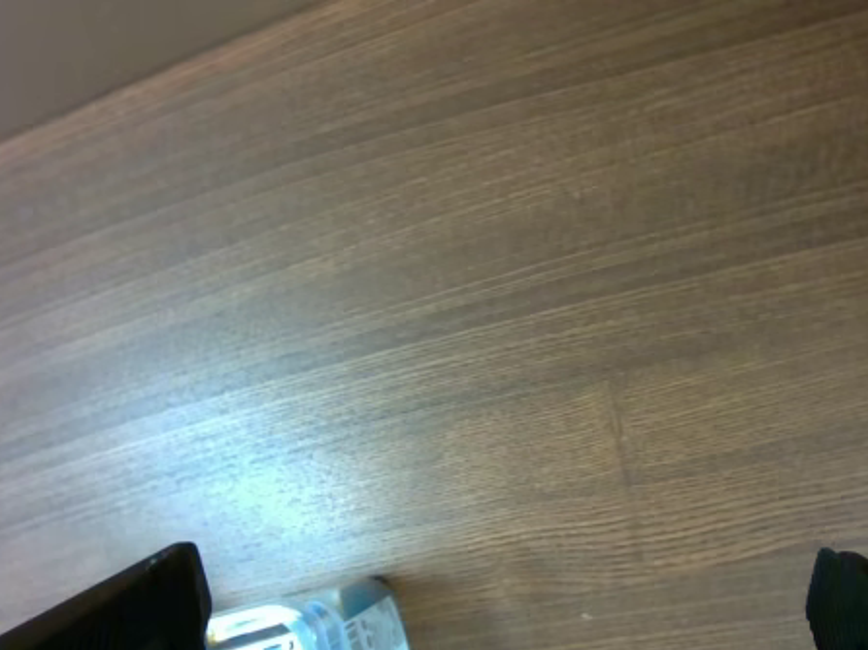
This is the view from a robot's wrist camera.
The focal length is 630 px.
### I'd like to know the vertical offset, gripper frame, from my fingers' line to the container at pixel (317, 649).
Roughly 0.165 meters down.

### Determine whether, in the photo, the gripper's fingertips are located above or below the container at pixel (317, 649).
The gripper's fingertips appear above the container at pixel (317, 649) in the photo.

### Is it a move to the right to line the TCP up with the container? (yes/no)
no

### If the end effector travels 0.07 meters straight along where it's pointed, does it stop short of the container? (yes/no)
yes

